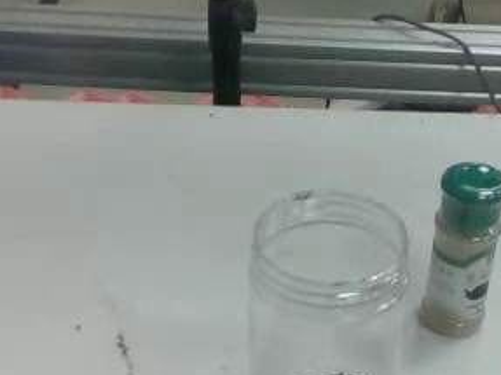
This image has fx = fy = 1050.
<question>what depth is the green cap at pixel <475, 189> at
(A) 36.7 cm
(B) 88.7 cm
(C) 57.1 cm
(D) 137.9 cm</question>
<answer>C</answer>
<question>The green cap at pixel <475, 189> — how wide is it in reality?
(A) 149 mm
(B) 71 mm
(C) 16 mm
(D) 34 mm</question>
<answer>D</answer>
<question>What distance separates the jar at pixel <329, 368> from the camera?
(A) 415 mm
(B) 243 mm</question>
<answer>A</answer>
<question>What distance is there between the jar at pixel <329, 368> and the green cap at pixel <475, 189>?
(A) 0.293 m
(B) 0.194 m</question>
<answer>B</answer>
